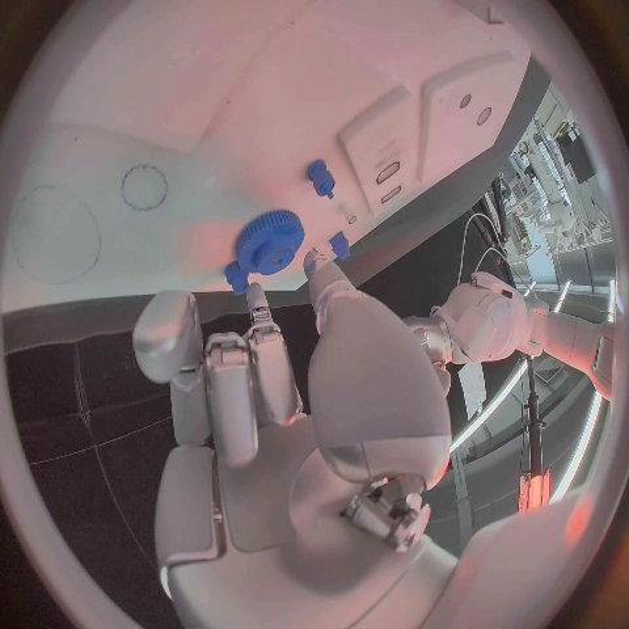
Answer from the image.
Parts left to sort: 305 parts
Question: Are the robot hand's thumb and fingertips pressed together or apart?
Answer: Apart

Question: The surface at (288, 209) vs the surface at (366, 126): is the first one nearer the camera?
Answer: no

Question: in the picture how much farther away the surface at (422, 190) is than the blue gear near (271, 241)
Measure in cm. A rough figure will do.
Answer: 6

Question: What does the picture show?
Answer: A robot hand reaches toward blue plastic parts, including a gear, on a pale work surface, with another robot arm at the right.

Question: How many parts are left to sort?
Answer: 305 parts

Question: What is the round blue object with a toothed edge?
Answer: It is a gear.

